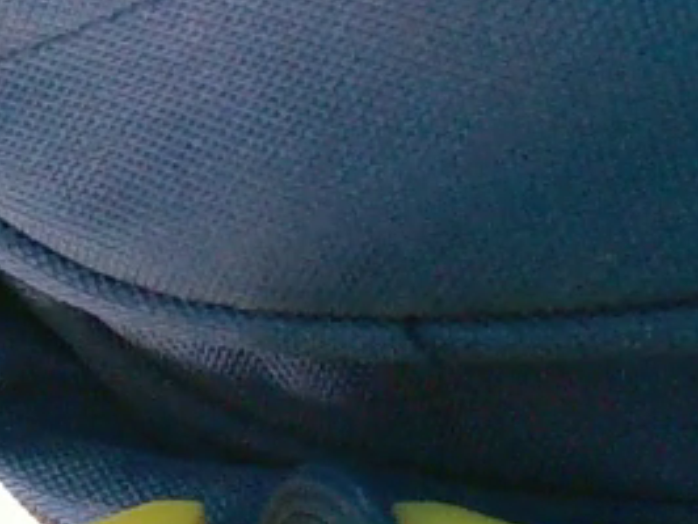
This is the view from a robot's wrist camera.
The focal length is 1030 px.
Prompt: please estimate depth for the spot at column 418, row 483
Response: Roughly 4.0 inches from the viewpoint.

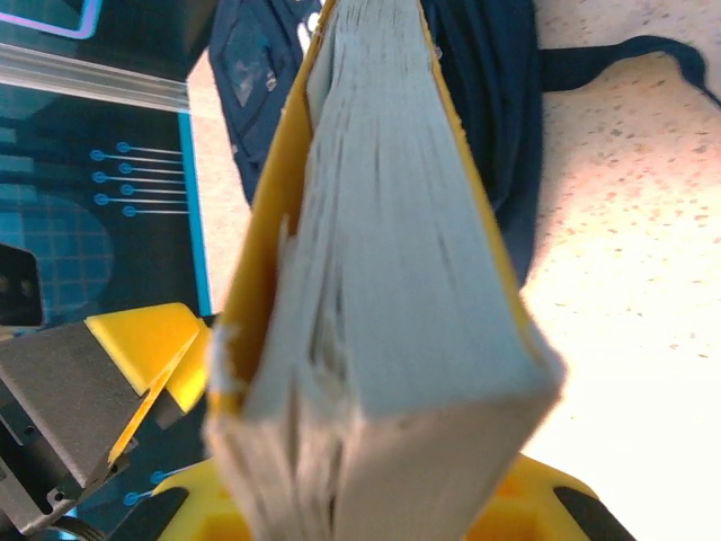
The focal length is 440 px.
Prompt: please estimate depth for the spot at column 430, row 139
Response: Roughly 2.5 inches from the viewpoint.

